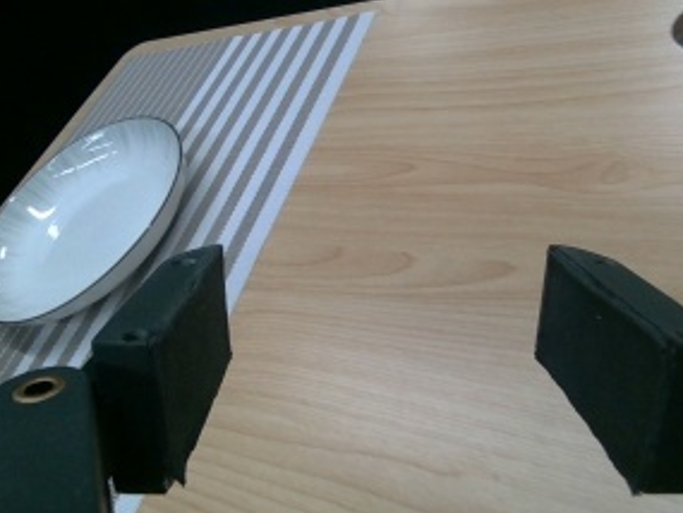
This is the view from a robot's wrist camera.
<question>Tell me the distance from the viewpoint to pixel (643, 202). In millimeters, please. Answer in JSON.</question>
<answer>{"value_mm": 232}</answer>
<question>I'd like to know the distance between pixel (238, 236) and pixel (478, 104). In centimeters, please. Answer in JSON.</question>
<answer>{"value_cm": 16.6}</answer>
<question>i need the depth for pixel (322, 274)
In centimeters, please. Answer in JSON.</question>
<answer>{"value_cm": 28.2}</answer>
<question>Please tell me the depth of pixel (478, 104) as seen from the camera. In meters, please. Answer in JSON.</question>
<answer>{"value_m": 0.307}</answer>
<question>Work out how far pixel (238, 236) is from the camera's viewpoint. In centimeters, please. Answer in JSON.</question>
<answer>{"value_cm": 32.5}</answer>
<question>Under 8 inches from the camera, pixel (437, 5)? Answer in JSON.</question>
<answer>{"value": false}</answer>
